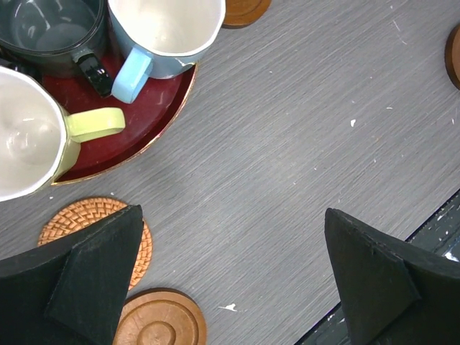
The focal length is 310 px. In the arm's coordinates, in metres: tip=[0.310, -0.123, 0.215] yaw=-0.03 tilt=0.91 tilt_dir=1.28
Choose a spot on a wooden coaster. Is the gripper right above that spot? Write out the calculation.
Wooden coaster: pixel (84, 212)
Spot straight below the gripper: (178, 190)
Offset right in the picture ~ -0.093 m
Offset up in the picture ~ -0.020 m
Picture right, in the arm's axes = (cos(yaw), sin(yaw)) = (cos(-0.03), sin(-0.03)) = (1.000, -0.030)
Picture up, in the arm's axes = (-sin(yaw), cos(yaw)) = (0.030, 1.000)
Move = offset right * picture right + offset up * picture up = -0.093 * (1.000, -0.030) + (-0.020) * (0.030, 1.000) = (-0.094, -0.017) m
Goal = tip + move = (0.310, -0.123) + (-0.094, -0.017) = (0.216, -0.140) m
Length of the move = sqrt((-0.094)**2 + (-0.017)**2) = 0.096 m
Lined up (within 0.02 m)? 0.096 >= 0.02, so no
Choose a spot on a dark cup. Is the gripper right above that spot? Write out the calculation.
Dark cup: pixel (50, 32)
Spot straight below the gripper: (178, 190)
Offset right in the picture ~ -0.122 m
Offset up in the picture ~ 0.151 m
Picture right, in the arm's axes = (cos(yaw), sin(yaw)) = (cos(-0.03), sin(-0.03)) = (1.000, -0.030)
Picture up, in the arm's axes = (-sin(yaw), cos(yaw)) = (0.030, 1.000)
Move = offset right * picture right + offset up * picture up = -0.122 * (1.000, -0.030) + 0.151 * (0.030, 1.000) = (-0.117, 0.155) m
Goal = tip + move = (0.310, -0.123) + (-0.117, 0.155) = (0.193, 0.032) m
Length of the move = sqrt((-0.117)**2 + 0.155**2) = 0.194 m
Lined up (within 0.02 m)? 0.194 >= 0.02, so no
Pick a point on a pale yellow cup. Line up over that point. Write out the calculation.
Pale yellow cup: pixel (8, 136)
Spot straight below the gripper: (178, 190)
Offset right in the picture ~ -0.152 m
Offset up in the picture ~ 0.051 m
Picture right, in the arm's axes = (cos(yaw), sin(yaw)) = (cos(-0.03), sin(-0.03)) = (1.000, -0.030)
Picture up, in the arm's axes = (-sin(yaw), cos(yaw)) = (0.030, 1.000)
Move = offset right * picture right + offset up * picture up = -0.152 * (1.000, -0.030) + 0.051 * (0.030, 1.000) = (-0.150, 0.056) m
Goal = tip + move = (0.310, -0.123) + (-0.150, 0.056) = (0.160, -0.067) m
Length of the move = sqrt((-0.150)**2 + 0.056**2) = 0.160 m
Lined up already (within 0.02 m)? 0.160 >= 0.02, so no
